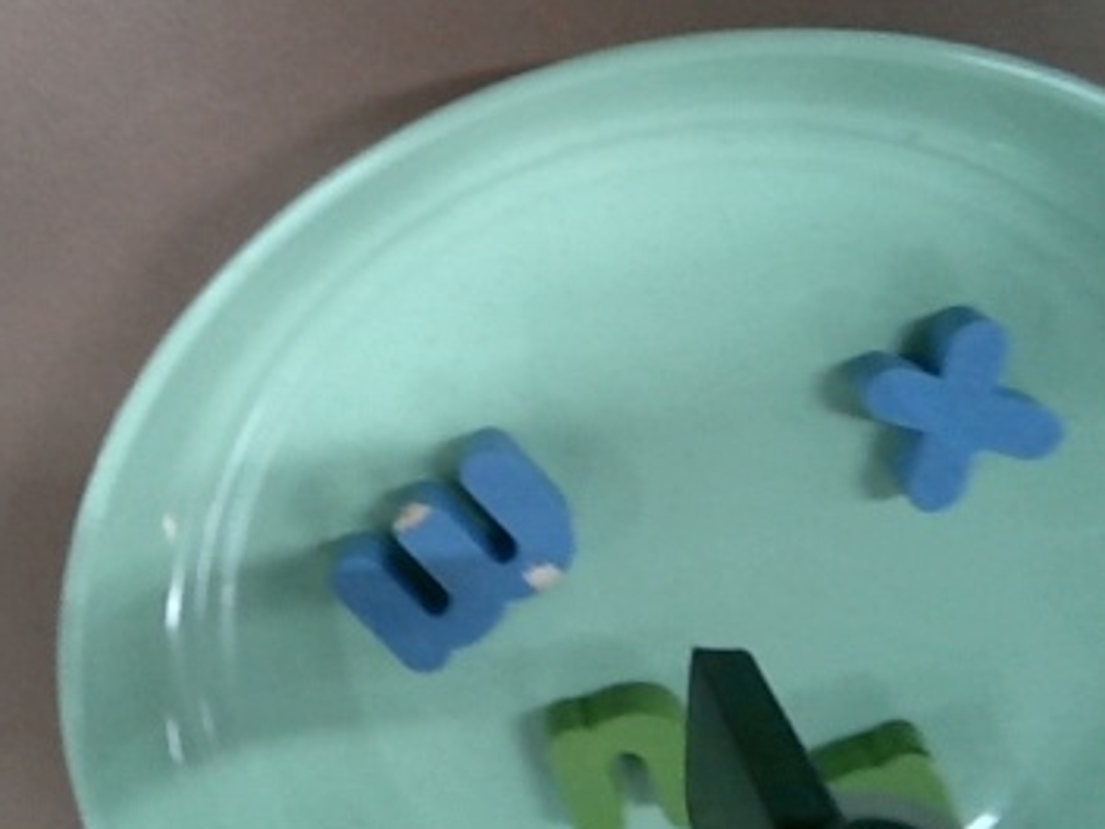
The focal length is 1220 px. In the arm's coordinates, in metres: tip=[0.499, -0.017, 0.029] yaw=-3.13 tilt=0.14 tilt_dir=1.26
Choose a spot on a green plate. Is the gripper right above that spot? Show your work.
Green plate: at (624, 258)
Going straight down, the gripper lands at: (349, 615)
Offset right in the picture ≈ 0.043 m
Offset up in the picture ≈ 0.057 m
Picture right, in the arm's axes = (cos(yaw), sin(yaw)) = (cos(-3.13), sin(-3.13)) = (-1.000, -0.012)
Picture up, in the arm's axes = (-sin(yaw), cos(yaw)) = (0.012, -1.000)
Move = offset right × picture right + offset up × picture up = 0.043 × (-1.000, -0.012) + 0.057 × (0.012, -1.000) = (-0.042, -0.058) m
Target = tip + move = (0.499, -0.017) + (-0.042, -0.058) = (0.457, -0.075) m
Length of the move = √((-0.042)² + (-0.058)²) = 0.072 m
Lined up (within 0.02 m)? 0.072 ≥ 0.02, so no
